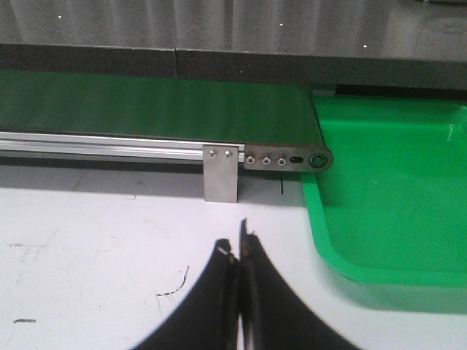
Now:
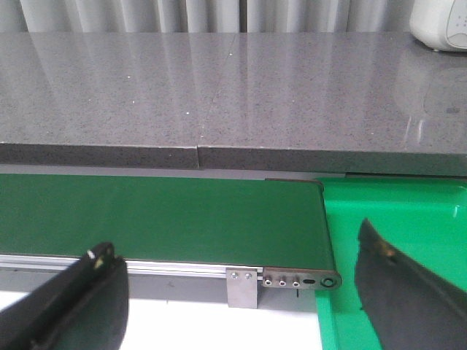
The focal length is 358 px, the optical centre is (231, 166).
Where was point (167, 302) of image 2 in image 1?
[135, 197]
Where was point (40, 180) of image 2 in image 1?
out of view
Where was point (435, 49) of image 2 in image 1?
out of view
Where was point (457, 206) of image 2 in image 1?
[453, 126]
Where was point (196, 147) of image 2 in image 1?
[174, 50]
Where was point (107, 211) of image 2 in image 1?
[68, 99]
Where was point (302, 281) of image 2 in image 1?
[289, 158]
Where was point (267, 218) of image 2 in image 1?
[251, 109]
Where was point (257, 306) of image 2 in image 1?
[238, 200]
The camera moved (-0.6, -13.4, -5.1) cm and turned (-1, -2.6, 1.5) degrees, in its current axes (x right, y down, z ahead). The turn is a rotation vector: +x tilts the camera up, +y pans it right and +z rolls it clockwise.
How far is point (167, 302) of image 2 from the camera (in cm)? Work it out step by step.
Match in image 1: (135, 197)
Lens distortion: small
Corrected for the turn = (135, 197) rotated by (1, 2.6, -1.5) degrees = (153, 193)
Shift in y = 193 - 302 = -109 px
Pixels from centre = 193 - 166 = 27 px
Depth = (focal length * move down - pixels from centre * move ahead) / shift = (358 * (-13.4) - 27 * (-5.1)) / (-109) = (-4797.2 - (-137.7)) / (-109) = -4659.5 / (-109) = 42.7 cm
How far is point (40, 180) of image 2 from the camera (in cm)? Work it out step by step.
Match in image 1: out of view, so can't triangulate
Depth ≈ 51.4 cm
